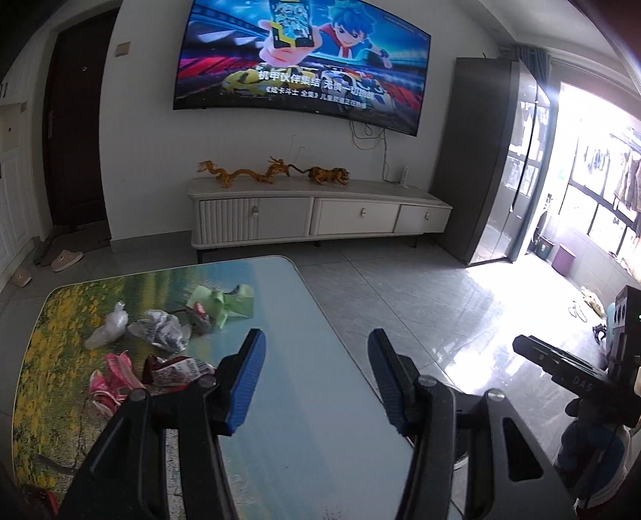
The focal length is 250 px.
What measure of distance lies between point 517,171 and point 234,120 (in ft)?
6.638

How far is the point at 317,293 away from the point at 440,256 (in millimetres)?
1153

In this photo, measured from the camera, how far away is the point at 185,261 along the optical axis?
1.228 meters

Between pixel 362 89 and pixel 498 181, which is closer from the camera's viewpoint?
pixel 362 89

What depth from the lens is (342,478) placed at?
0.621 ft

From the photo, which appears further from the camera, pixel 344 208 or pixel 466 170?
pixel 466 170

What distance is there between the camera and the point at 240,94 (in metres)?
0.971

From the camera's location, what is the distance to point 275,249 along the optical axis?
1458 mm

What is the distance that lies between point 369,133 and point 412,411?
170.3 centimetres

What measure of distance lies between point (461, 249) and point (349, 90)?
4.689ft

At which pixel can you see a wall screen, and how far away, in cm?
(301, 60), 95.8 cm

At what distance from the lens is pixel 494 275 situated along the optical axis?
169.1 centimetres

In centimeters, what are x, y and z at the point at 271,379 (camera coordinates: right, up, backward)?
(-5.8, -14.0, -28.9)

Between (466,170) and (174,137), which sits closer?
(174,137)

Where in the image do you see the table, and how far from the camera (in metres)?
(321, 400), 0.273 metres

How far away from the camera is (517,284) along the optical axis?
1632mm

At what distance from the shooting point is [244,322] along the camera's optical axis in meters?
0.362

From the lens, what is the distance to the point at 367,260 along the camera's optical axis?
1527 mm

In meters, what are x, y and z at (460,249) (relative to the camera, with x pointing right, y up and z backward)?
(1.146, 0.154, -1.724)
